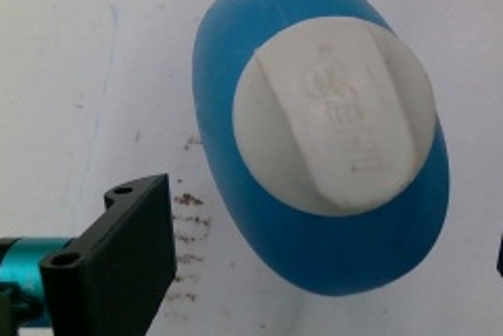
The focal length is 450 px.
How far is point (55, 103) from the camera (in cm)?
26.4
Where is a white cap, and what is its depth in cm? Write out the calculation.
Location: (332, 97)
Edge pixels: (234, 116), (435, 116)
Apparent size = 435 - 234 = 201 px
Real size ~ 3.2 cm
Distance = focal length * real size / apparent size = 450 * 3.2 / 201 = 7.2 cm
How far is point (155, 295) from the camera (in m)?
0.096
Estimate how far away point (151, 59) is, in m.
0.265
